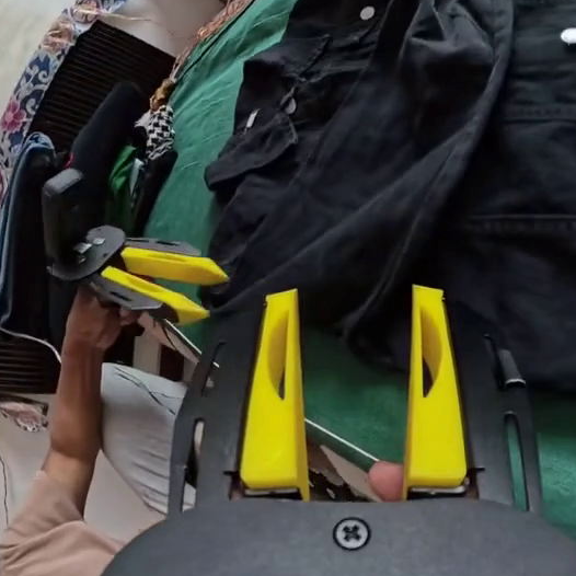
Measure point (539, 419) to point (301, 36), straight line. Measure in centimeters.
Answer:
51.3
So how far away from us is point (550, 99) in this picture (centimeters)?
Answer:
14.0
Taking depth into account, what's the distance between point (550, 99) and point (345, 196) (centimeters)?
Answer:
18.4
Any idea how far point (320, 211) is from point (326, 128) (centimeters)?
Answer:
8.8
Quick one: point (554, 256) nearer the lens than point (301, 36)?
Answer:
yep
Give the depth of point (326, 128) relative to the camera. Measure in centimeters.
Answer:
28.1
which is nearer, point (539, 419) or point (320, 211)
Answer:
point (539, 419)
